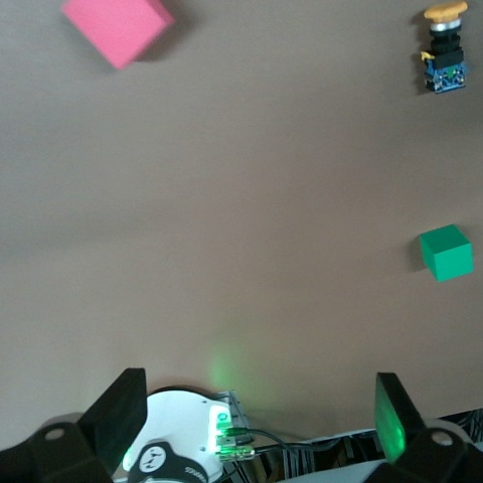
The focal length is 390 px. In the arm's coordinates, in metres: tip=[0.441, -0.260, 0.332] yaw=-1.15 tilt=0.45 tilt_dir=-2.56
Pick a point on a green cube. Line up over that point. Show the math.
Green cube: at (447, 251)
Where the gripper would land: (251, 153)
Gap right in the image ≈ 0.239 m
Gap up in the image ≈ -0.124 m
Image right, in the arm's axes = (cos(yaw), sin(yaw)) = (cos(-1.15), sin(-1.15)) = (0.408, -0.913)
Image up, in the arm's axes = (-sin(yaw), cos(yaw)) = (0.913, 0.408)
Move = gap right * image right + gap up * image up = 0.239 * (0.408, -0.913) + (-0.124) * (0.913, 0.408) = (-0.016, -0.269) m
Target = tip + move = (0.441, -0.260) + (-0.016, -0.269) = (0.425, -0.529) m
Distance to move = sqrt((-0.016)^2 + (-0.269)^2) = 0.269 m
Lined up already (within 0.02 m)? 0.269 >= 0.02, so no
